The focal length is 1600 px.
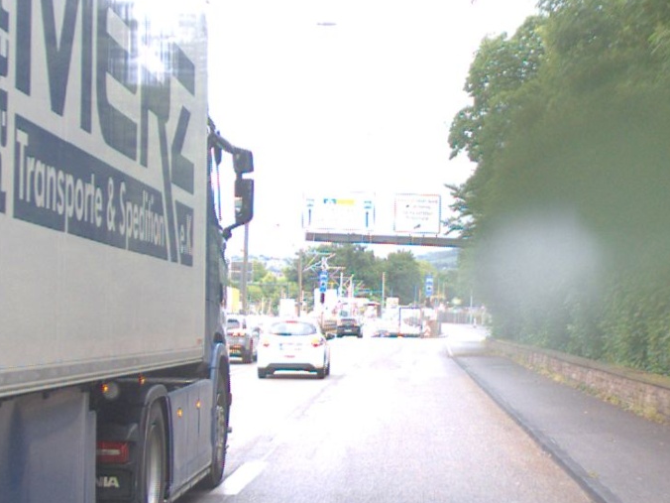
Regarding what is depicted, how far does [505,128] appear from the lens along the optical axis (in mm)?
60976

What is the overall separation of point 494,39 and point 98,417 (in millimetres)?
53053

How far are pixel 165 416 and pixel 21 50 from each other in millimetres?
4572

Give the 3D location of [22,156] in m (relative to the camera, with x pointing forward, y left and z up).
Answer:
(6.78, 1.29, 0.37)

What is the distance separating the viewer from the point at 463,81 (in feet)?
208

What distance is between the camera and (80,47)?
805 centimetres

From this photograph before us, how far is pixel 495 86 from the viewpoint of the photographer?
6158cm

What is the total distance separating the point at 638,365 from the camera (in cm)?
2806

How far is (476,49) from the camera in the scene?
6255 cm

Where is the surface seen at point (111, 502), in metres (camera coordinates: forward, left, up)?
(9.64, 1.33, -1.43)

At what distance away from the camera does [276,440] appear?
64.4 feet

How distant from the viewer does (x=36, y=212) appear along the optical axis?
707cm

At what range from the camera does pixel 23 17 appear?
6.84 metres

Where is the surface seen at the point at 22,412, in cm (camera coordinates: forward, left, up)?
(712, 137, -67)

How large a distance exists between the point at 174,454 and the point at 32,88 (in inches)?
193

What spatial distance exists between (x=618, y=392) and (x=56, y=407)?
2134 cm
